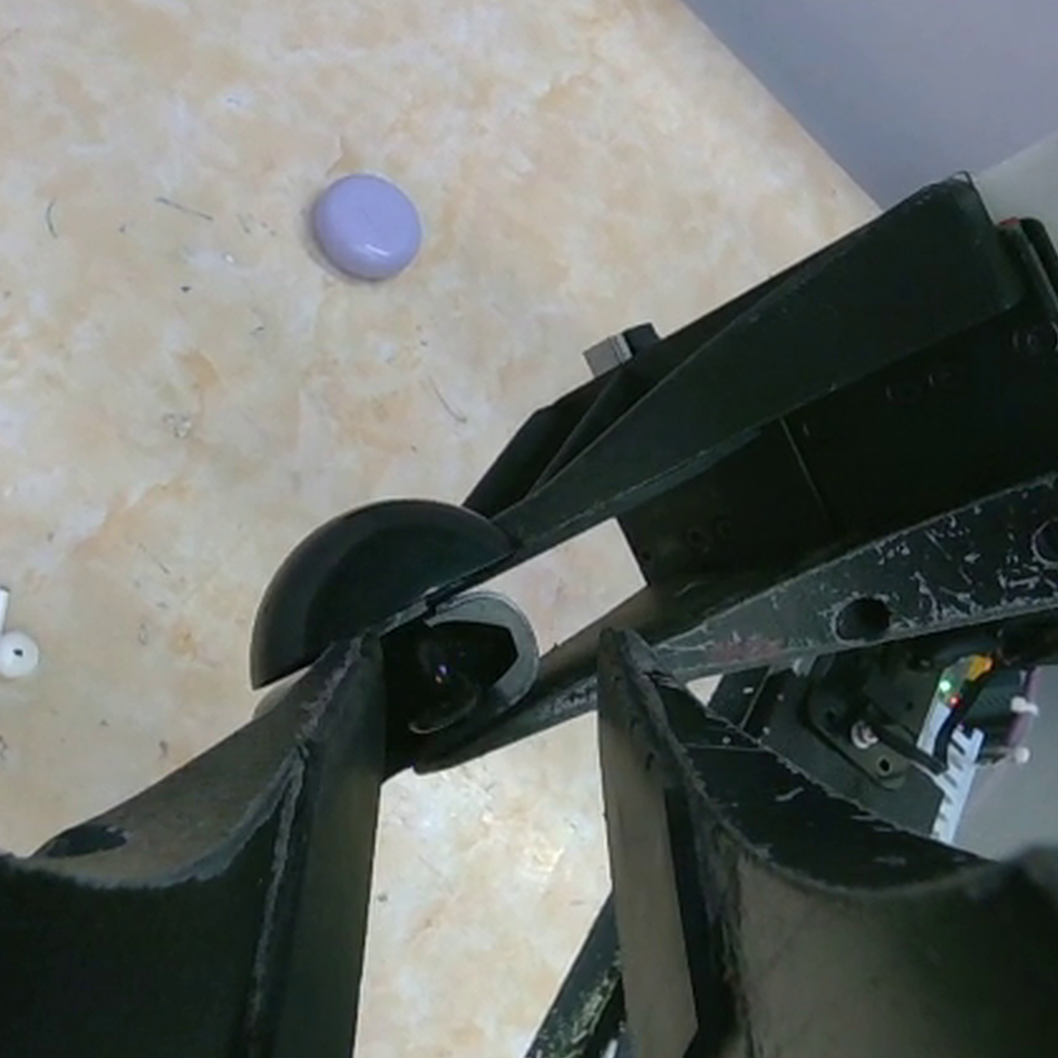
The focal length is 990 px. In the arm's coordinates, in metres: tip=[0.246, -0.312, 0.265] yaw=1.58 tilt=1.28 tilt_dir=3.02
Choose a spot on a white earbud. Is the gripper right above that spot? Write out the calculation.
White earbud: at (8, 651)
Going straight down, the gripper lands at: (459, 674)
Offset right in the picture ≈ -0.079 m
Offset up in the picture ≈ 0.047 m
Picture right, in the arm's axes = (cos(yaw), sin(yaw)) = (cos(1.58), sin(1.58)) = (-0.009, 1.000)
Picture up, in the arm's axes = (-sin(yaw), cos(yaw)) = (-1.000, -0.009)
Move = offset right × picture right + offset up × picture up = -0.079 × (-0.009, 1.000) + 0.047 × (-1.000, -0.009) = (-0.046, -0.079) m
Target = tip + move = (0.246, -0.312) + (-0.046, -0.079) = (0.200, -0.391) m
Distance to move = √((-0.046)² + (-0.079)²) = 0.091 m
Lined up (within 0.02 m)? 0.091 ≥ 0.02, so no
